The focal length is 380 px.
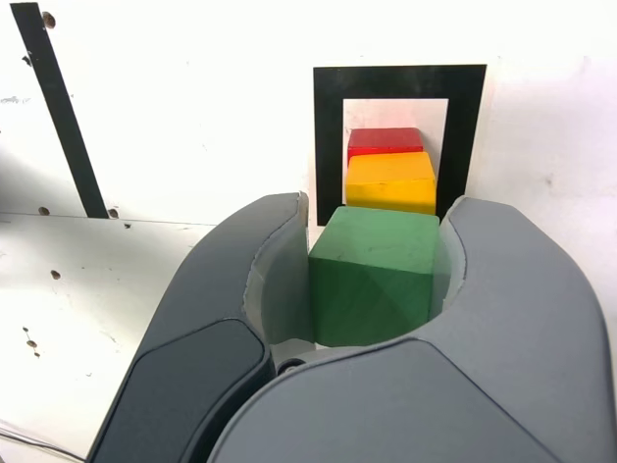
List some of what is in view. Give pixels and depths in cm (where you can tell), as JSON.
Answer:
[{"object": "yellow cube", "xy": [391, 182], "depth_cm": 17.1}, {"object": "green cube", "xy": [372, 275]}]

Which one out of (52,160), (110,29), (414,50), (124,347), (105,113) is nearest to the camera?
(414,50)

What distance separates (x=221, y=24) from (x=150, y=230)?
16.4 centimetres

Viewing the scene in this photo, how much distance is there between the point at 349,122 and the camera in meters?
0.239

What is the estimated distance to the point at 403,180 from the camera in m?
0.170

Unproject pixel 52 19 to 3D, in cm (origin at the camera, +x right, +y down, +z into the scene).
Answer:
(-16.1, -13.4, 23.8)

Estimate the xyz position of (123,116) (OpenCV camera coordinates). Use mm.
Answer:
(-128, -80, 262)

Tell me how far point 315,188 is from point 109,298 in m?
0.228

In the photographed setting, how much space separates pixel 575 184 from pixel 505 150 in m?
0.050

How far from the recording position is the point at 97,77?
25.1 centimetres

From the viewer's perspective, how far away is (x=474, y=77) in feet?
0.708

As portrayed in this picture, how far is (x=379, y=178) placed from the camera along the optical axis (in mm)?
176

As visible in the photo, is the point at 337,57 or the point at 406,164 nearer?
the point at 406,164

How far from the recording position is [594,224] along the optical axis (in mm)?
245

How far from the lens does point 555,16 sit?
19.7 cm

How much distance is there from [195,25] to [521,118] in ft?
0.655

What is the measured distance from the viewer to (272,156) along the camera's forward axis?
258mm

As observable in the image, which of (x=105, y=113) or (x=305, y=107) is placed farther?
(x=105, y=113)
